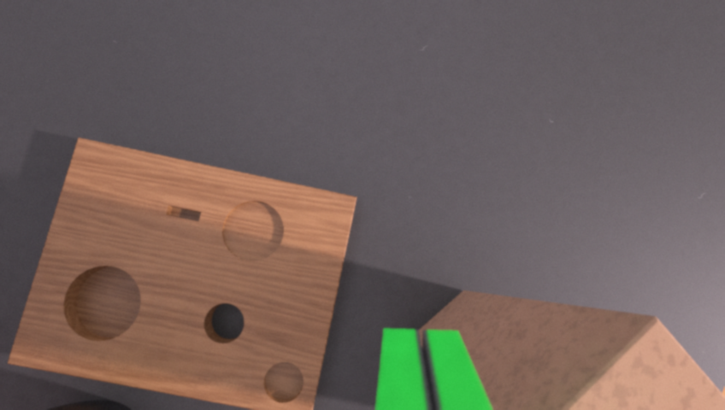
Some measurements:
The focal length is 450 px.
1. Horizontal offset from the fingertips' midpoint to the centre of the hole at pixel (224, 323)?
73 mm
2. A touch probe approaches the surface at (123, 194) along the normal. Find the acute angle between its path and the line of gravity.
0°
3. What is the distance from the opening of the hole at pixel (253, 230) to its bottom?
3 mm
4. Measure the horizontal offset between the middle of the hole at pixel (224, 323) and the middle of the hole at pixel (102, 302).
63 mm
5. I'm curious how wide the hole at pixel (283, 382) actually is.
20 mm
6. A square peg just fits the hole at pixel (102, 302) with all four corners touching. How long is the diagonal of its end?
38 mm
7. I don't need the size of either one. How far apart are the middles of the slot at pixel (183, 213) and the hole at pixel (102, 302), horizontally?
61 mm
